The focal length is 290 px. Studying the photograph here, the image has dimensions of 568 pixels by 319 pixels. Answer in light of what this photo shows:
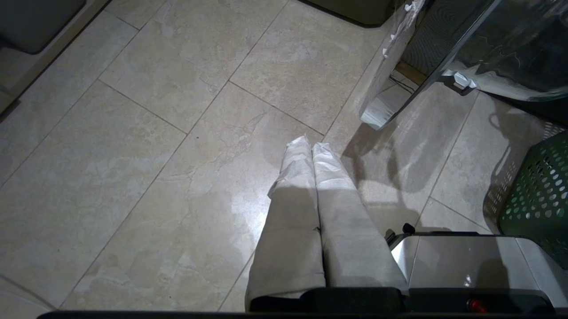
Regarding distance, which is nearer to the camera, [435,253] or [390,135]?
[435,253]

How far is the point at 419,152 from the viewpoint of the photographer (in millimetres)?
822

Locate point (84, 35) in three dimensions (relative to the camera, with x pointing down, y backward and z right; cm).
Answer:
(-39.9, -88.9, -61.8)

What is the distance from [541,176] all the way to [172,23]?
1.119 meters

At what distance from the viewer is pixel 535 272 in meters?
0.521

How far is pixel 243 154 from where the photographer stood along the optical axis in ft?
2.649

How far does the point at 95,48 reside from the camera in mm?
878

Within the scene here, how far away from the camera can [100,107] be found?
0.827 metres

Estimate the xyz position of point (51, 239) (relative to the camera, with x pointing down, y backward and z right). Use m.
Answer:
(0.198, -0.733, -0.596)

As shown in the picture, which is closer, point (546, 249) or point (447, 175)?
point (546, 249)

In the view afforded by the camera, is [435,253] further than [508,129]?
No

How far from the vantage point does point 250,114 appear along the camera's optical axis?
2.750 feet

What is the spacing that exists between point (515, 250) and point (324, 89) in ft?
1.960

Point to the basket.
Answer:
(538, 190)

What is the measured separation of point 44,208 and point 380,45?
106.3 cm

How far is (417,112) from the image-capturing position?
850 millimetres

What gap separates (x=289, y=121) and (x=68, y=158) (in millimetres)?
618

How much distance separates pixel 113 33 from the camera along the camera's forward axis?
894 millimetres
